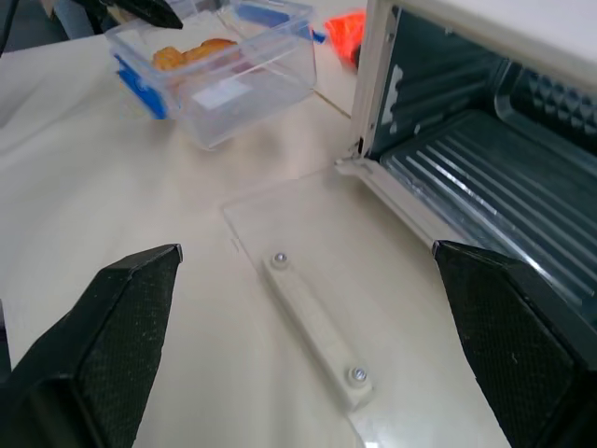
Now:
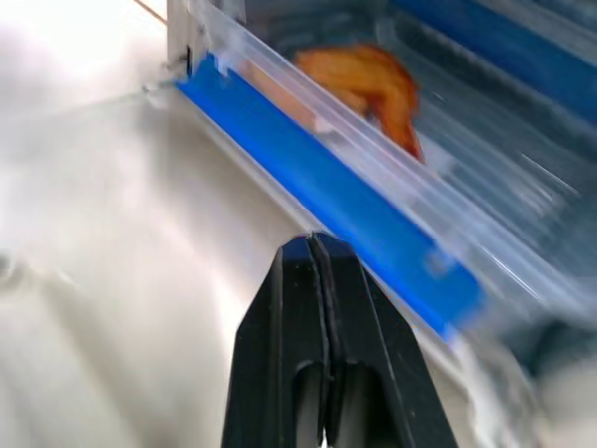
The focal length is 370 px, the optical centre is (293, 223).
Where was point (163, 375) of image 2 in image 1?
[354, 317]
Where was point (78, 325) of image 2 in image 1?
[309, 287]
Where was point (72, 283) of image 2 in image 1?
[303, 266]
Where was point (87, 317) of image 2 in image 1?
[313, 284]
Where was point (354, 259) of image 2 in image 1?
on the gripper
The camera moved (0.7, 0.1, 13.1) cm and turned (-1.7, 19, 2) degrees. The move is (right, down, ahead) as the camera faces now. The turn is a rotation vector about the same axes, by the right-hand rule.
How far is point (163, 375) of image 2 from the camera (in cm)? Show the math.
Match in image 1: (354, 317)
Lens distortion: small
With the camera's turn undone = (354, 317) rotated by (1.7, -19, -2) degrees = (233, 305)
Parallax in x = 233 - 163 = 70 px
Pixels from centre = 233 - 293 = -60 px
Depth = (focal length × move right - pixels from centre × move ahead) / parallax = (370 × 0.7 - (-60) × 13.1) / 70 = (259 - (-786)) / 70 = 1045 / 70 = 14.9 cm
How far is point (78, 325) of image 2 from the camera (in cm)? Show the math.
Match in image 1: (309, 287)
Lens distortion: small
With the camera's turn undone = (309, 287) rotated by (1.7, -19, -2) degrees = (186, 280)
Parallax in x = 186 - 78 = 108 px
Pixels from centre = 186 - 293 = -107 px
Depth = (focal length × move right - pixels from centre × move ahead) / parallax = (370 × 0.7 - (-107) × 13.1) / 108 = (259 - (-1401.7)) / 108 = 1660.7 / 108 = 15.4 cm
